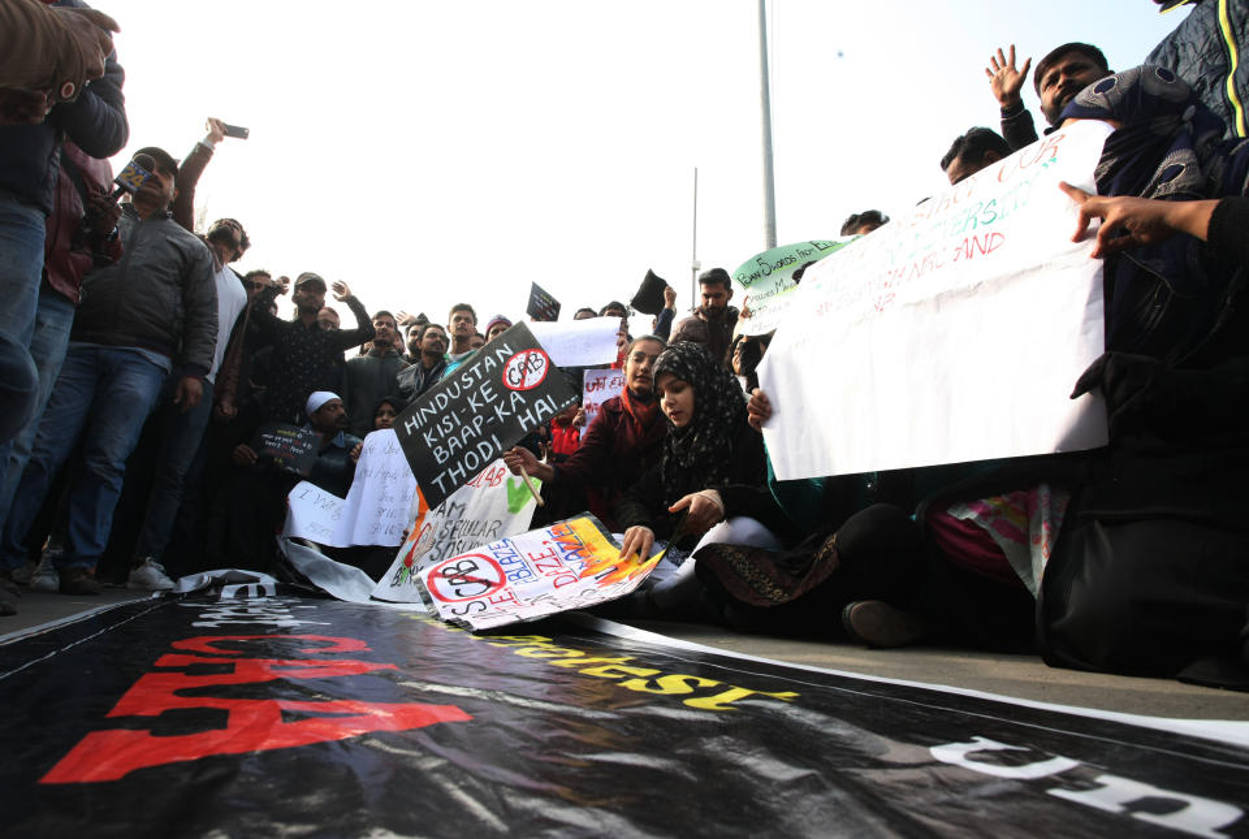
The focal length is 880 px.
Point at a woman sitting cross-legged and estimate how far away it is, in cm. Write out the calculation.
Position in the image: (699, 479)
Edge pixels: (683, 614), (709, 354)
Span in the image = √((709 − 683)² + (614 − 354)²) = 261 px
Physical span ≈ 75.5 cm
Distance from the camera = focal length × physical span / span in the image = 880 × 75.5 / 261 = 254.6 cm
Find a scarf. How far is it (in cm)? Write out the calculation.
Position in the image: (705, 424)
Edge pixels: (696, 488), (704, 347)
Span in the image = √((704 − 696)² + (488 − 347)²) = 141 px
Physical span ≈ 41.2 cm
Distance from the camera = focal length × physical span / span in the image = 880 × 41.2 / 141 = 257.1 cm
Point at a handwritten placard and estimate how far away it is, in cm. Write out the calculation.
Position in the image: (947, 329)
Edge pixels: (776, 467), (1109, 132)
Span in the image = √((1109 − 776)² + (467 − 132)²) = 472 px
Physical span ≈ 100.5 cm
Distance from the camera = focal length × physical span / span in the image = 880 × 100.5 / 472 = 187.4 cm
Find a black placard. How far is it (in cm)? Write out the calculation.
Position in the image: (480, 411)
Edge pixels: (413, 471), (547, 355)
Span in the image = √((547 − 413)² + (471 − 355)²) = 177 px
Physical span ≈ 61.6 cm
Distance from the camera = focal length × physical span / span in the image = 880 × 61.6 / 177 = 306.3 cm
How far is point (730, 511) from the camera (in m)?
2.310
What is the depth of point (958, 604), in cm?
185.1
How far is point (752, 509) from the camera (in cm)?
233.7
